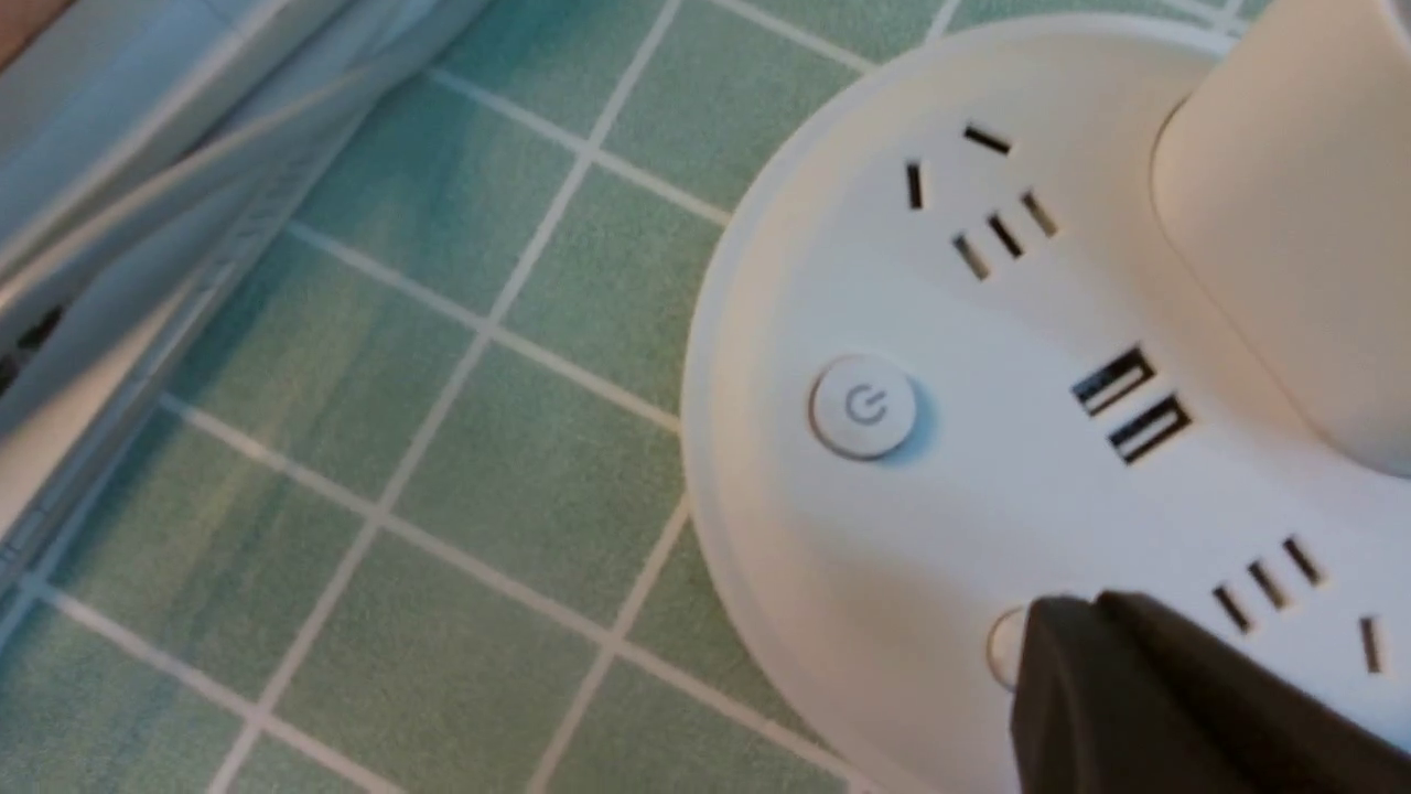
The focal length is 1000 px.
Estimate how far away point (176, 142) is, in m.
0.163
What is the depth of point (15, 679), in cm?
17.1
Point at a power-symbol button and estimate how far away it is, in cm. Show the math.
Position in the image: (863, 406)
Edge pixels: (813, 390), (914, 424)
Size in the image = sqrt((914 - 813)**2 + (424 - 390)**2) = 107 px
True size ~ 1.5 cm
Depth = focal length * true size / size in the image = 1000 * 1.5 / 107 = 14.0 cm
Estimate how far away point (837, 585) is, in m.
0.141
